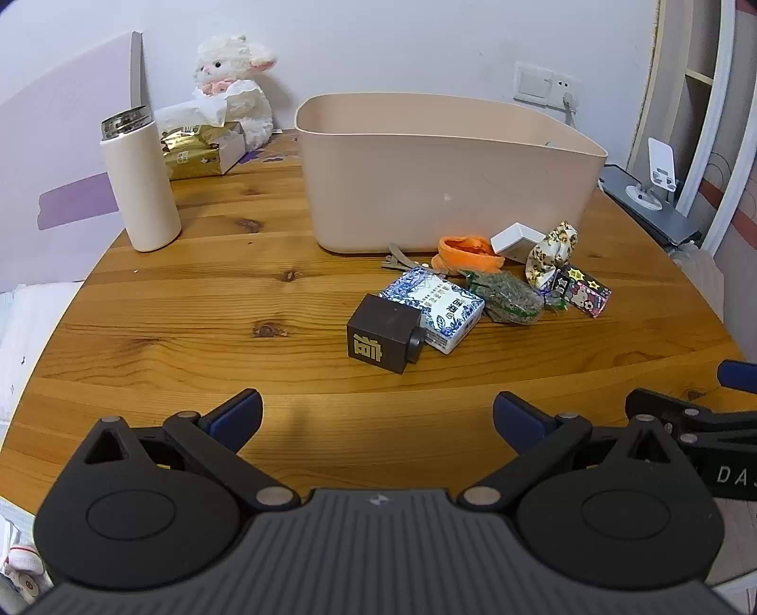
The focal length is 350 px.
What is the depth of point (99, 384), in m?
0.204
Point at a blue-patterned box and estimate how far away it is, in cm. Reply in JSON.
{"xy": [450, 310], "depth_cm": 23.8}
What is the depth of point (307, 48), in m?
0.533
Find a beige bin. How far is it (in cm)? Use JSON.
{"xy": [406, 169], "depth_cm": 24.8}
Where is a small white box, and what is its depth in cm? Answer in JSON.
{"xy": [516, 242], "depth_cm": 27.0}
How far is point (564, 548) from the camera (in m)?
0.041
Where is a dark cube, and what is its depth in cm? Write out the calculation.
Position in the image: (384, 331)
Opposite edges: (349, 321), (421, 345)
Size in pixels = √((421 - 349)² + (345 - 321)²) = 76 px
True size ≈ 4.7 cm
Depth = focal length · true size / size in pixels = 350 · 4.7 / 76 = 21.6 cm
